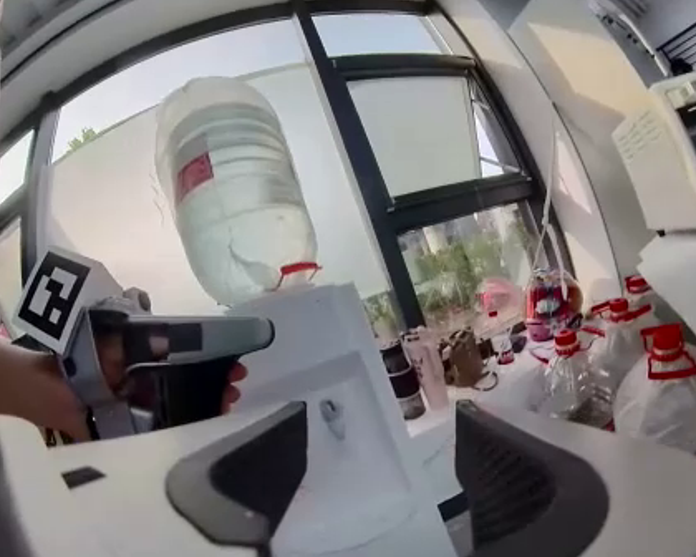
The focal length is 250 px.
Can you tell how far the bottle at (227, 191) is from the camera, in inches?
14.9
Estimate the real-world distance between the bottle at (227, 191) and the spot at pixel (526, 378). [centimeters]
94.9
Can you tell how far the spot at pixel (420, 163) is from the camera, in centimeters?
112.8
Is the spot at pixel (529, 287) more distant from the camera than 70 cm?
Yes.
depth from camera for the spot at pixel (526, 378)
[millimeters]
670
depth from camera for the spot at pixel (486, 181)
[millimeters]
1025
